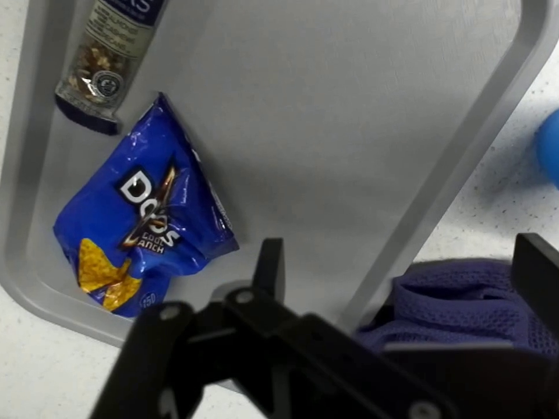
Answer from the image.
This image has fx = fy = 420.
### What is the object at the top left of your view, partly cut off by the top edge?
It is a nut bar in a partly clear wrapper.

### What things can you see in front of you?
A grey tray, a chip bag, a snack bar, a purple cloth and part of a blue object

### which one closer to camera, the blue chip bag at (135, 215) or the surface at (50, 341)?
blue chip bag at (135, 215)

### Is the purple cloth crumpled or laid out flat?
Crumpled

### What's the depth of the grey tray at (349, 88) in this frame in centimetres?
28.6

### please estimate depth for the surface at (275, 163)
Use centimetres.
31.6

